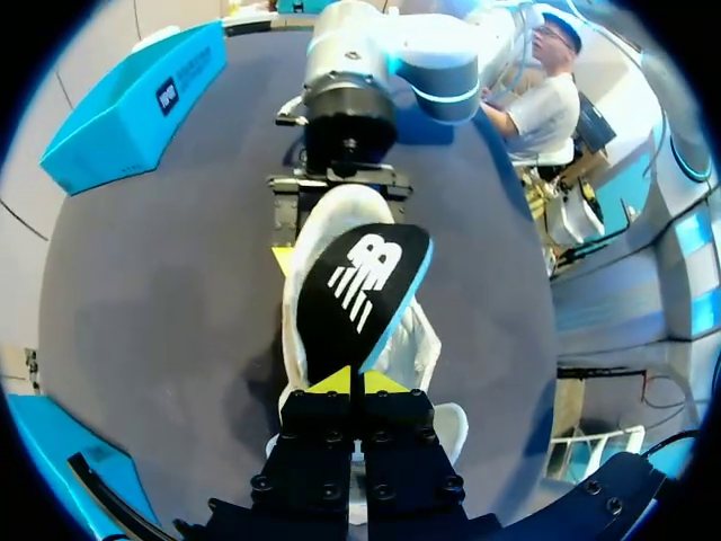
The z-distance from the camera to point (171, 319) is 0.20 meters.
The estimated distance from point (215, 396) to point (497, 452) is 0.36 meters.
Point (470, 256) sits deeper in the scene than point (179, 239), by 0.07 meters.
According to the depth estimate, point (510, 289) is 0.29 meters from the camera.
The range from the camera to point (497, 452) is 0.22 meters.
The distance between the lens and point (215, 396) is 0.19 meters.
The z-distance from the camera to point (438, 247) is 0.28 meters.
